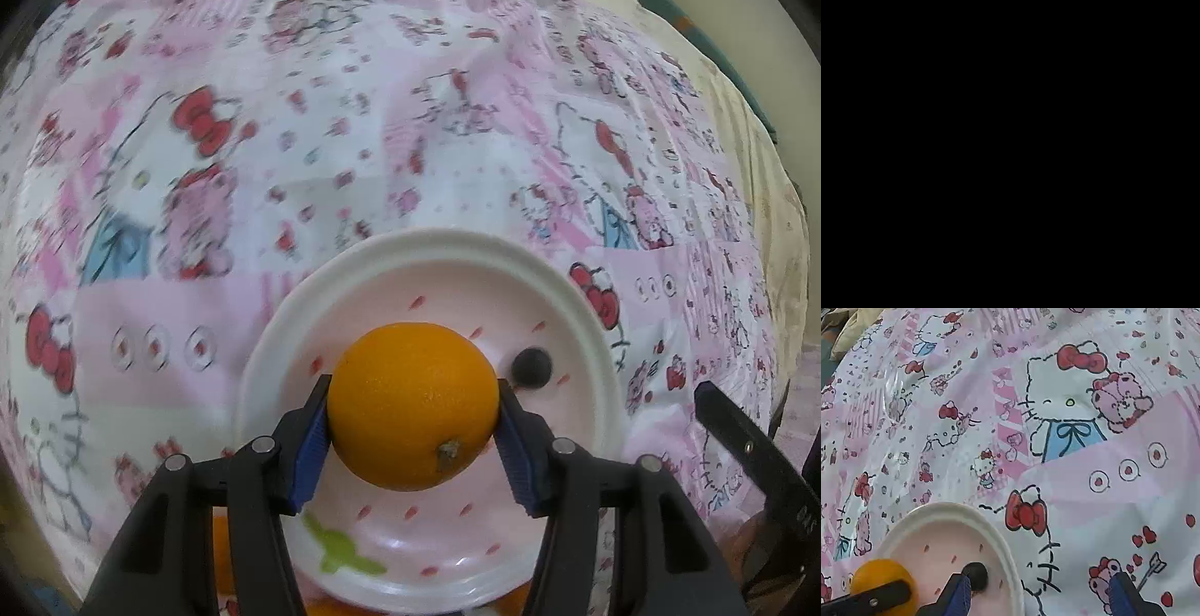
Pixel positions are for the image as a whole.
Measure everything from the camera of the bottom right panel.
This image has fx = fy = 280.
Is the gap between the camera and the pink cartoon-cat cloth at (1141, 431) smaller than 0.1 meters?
No.
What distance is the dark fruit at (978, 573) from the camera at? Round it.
Approximately 0.21 meters.
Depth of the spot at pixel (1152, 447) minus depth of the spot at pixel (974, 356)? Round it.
Approximately -0.17 meters.
